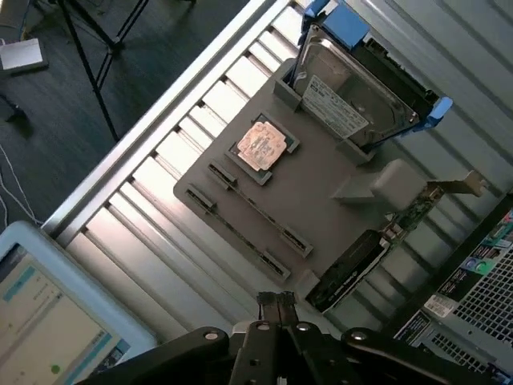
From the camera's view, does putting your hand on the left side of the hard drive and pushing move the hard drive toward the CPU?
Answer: no
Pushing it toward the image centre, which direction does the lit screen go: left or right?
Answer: right
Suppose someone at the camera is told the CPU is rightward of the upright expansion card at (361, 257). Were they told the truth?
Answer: no
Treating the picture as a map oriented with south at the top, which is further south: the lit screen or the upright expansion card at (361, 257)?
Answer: the upright expansion card
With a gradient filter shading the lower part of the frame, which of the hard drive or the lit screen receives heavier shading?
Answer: the lit screen
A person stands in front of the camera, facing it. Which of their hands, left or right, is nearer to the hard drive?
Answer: left
